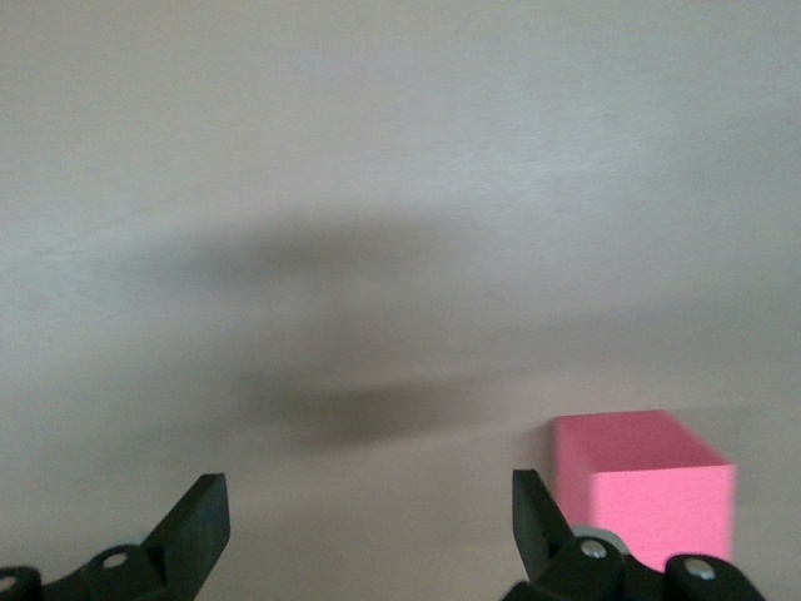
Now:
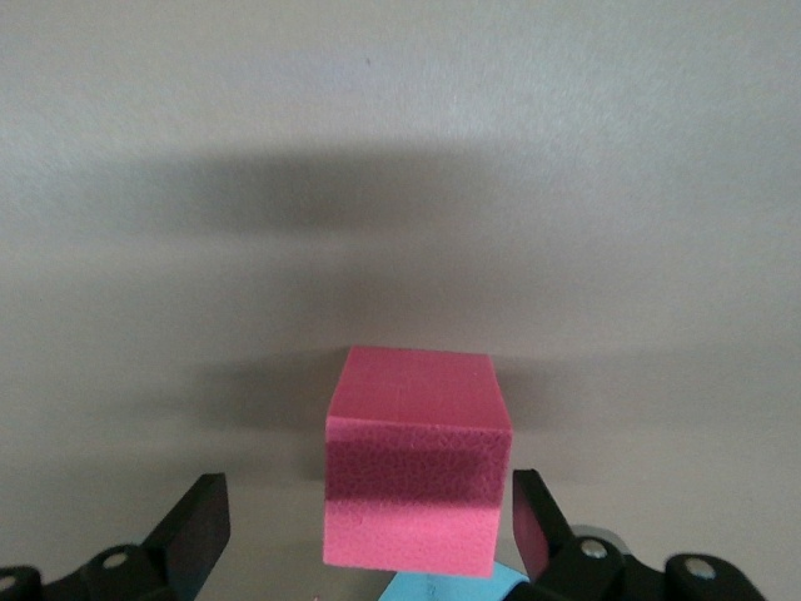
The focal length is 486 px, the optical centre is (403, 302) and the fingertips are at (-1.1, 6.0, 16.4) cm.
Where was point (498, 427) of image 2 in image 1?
[723, 464]
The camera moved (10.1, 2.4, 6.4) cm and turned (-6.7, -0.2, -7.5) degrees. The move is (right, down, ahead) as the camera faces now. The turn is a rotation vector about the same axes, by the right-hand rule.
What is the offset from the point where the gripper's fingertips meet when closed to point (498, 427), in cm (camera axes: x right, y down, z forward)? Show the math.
Match in image 1: (723, 464)
Lens distortion: small
With the camera's turn undone = (723, 464) rotated by (6.7, 0.2, 7.5) degrees = (694, 442)
Shift in x = 694 - 498 = 196 px
Pixels from centre = 694 - 403 = 291 px
Depth = (focal length · move right - pixels from centre · move ahead) / shift = (486 · 10.1 - 291 · 6.4) / 196 = (4908.6 - 1862.4) / 196 = 3046.2 / 196 = 15.5 cm
Right of the camera = (x - centre x) · depth / focal length = (498 - 403) · 15.5 / 486 = 3.0 cm
Down from the camera = (y - centre y) · depth / focal length = (427 - 302) · 15.5 / 486 = 4.0 cm
Offset = (right, down, depth) - fingertips = (3.0, 4.0, 15.5) - (-1.1, 6.0, 16.4) = (4.1, -2.0, -0.9) cm
Between the fingers? no
